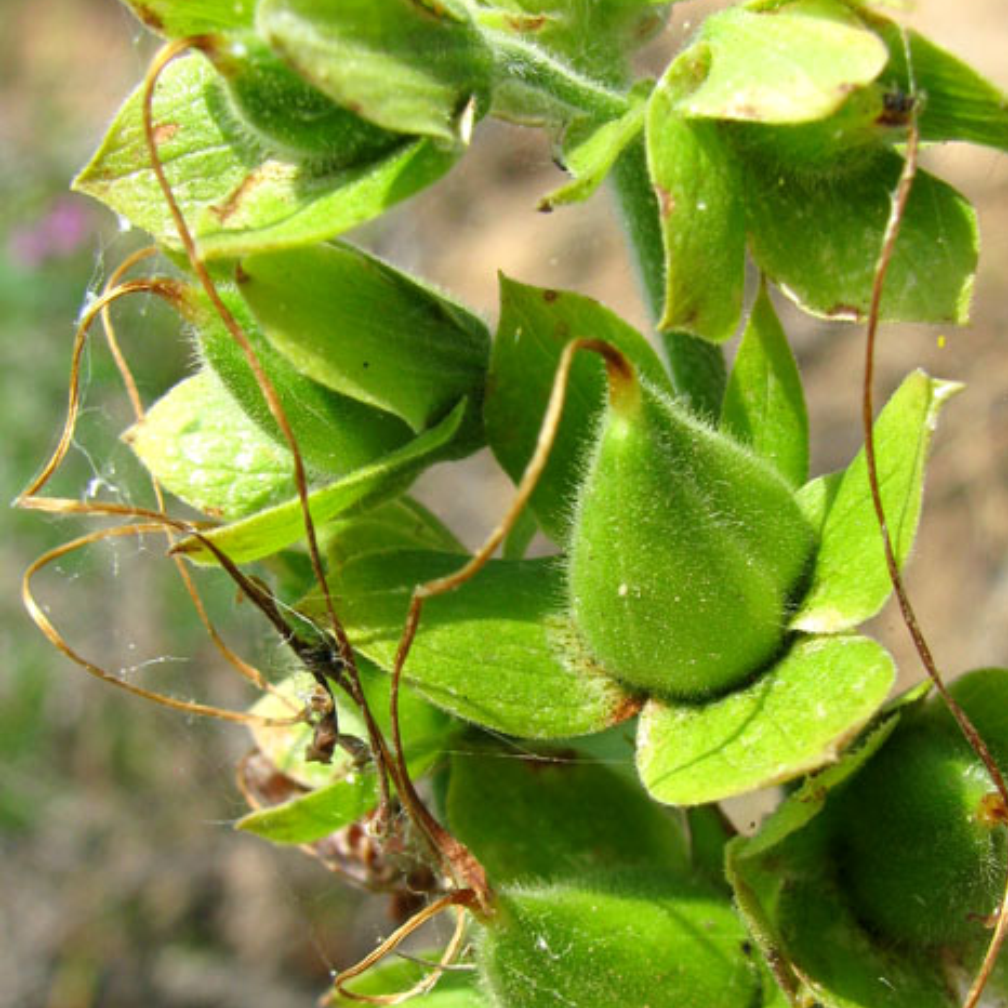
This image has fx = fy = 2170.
- physical length of the hairy seed capsule at column 682, row 548: 0.014 m
- the hairy seed capsule at column 682, row 548 est. width: 0.010 m
- the green stem at column 650, row 269 ↔ the green leaf at column 239, row 171 distance: 0.018 m
